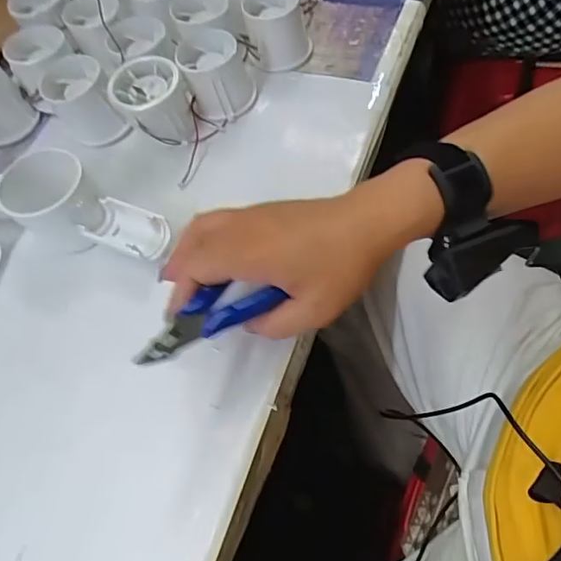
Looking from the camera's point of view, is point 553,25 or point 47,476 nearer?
point 47,476

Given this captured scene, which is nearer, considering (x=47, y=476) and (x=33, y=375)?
(x=47, y=476)

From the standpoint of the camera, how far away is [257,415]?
322 millimetres

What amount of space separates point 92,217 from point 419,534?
0.418 metres

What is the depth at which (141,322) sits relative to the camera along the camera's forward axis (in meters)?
0.376

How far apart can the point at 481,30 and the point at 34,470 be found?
796 mm

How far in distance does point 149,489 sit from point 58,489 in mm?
58

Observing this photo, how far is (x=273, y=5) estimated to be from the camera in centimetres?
45.6

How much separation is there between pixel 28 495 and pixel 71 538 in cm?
4.1

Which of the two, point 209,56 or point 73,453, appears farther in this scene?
point 209,56

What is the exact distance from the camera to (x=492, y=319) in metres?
0.464

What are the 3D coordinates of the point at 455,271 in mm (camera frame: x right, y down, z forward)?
(108, -6, 297)

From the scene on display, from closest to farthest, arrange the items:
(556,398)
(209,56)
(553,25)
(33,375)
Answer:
(556,398), (33,375), (209,56), (553,25)

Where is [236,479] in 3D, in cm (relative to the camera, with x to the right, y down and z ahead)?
(-2.4, 11.9, 31.2)

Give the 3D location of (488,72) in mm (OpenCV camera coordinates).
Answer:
(355, -354, 811)

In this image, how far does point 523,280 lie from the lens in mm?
459

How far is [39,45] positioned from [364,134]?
0.975ft

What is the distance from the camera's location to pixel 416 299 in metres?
0.484

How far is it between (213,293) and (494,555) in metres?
0.249

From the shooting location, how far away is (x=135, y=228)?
40.2 cm

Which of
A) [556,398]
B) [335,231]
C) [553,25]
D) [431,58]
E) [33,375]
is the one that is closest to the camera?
[335,231]

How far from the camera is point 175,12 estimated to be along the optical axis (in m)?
0.473

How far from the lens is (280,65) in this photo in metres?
0.462
